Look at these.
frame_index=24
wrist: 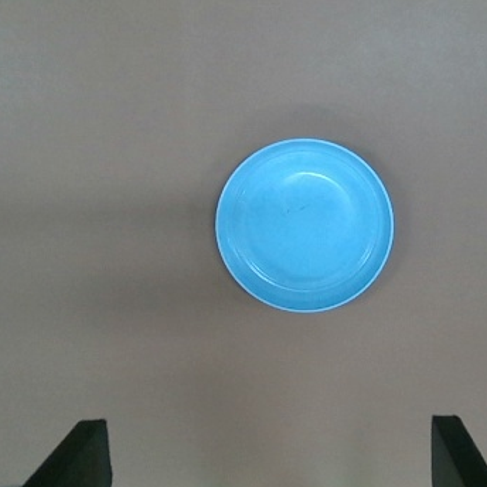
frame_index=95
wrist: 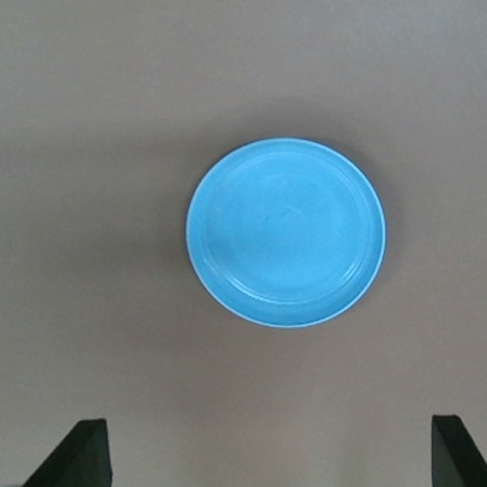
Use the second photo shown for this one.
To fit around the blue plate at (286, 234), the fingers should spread 19.9 cm.
